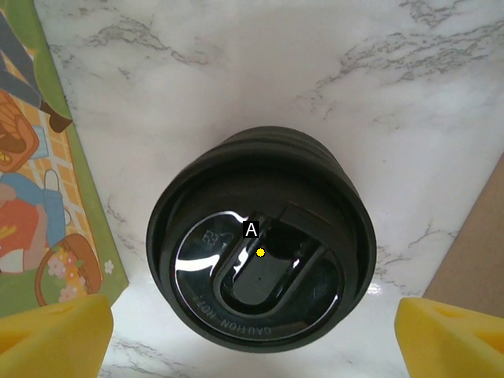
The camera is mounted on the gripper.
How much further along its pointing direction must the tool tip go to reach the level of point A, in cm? 1.8
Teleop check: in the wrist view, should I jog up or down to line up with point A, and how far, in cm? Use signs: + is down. -0.8
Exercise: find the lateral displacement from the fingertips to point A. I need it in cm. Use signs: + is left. -0.2
